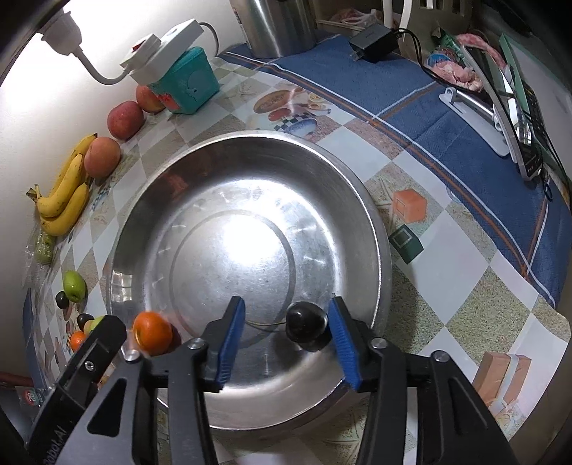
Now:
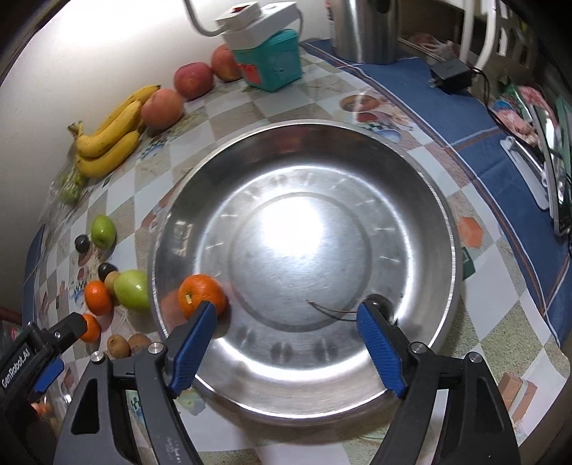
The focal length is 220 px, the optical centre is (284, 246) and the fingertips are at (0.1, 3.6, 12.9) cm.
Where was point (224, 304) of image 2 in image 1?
[172, 335]
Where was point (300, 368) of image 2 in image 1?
[245, 383]
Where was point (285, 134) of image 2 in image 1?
[195, 160]
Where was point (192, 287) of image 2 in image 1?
[141, 326]
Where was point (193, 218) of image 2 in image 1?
[135, 261]
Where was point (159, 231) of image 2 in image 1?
[109, 280]
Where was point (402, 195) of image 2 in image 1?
[316, 188]
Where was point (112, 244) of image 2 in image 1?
[84, 296]
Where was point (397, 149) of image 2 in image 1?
[300, 142]
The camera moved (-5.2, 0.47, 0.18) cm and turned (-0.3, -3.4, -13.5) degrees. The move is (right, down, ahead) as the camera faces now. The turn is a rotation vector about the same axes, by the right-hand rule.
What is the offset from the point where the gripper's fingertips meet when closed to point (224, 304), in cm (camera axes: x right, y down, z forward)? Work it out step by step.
Same point in image 1: (172, 335)
Lens distortion: too large to triangulate
Depth by eye ≈ 15.5 cm
Right of the camera ≈ -4.5 cm
Down from the camera ≈ 4.3 cm
From the fingertips = (right, down, depth) - fingertips = (-4.5, 4.3, 15.5) - (0.1, 3.6, 12.9) = (-4.6, 0.7, 2.6) cm
Would the fingertips close on that exact spot? no
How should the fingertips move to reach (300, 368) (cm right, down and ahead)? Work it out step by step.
Same point in image 1: (245, 383)
Lens distortion: too large to triangulate
Depth by eye ≈ 13.9 cm
Right of the camera ≈ 1.1 cm
Down from the camera ≈ 8.7 cm
From the fingertips = (right, down, depth) - fingertips = (1.1, 8.7, 13.9) - (0.1, 3.6, 12.9) = (1.0, 5.1, 1.0) cm
Would the fingertips close on that exact spot? no
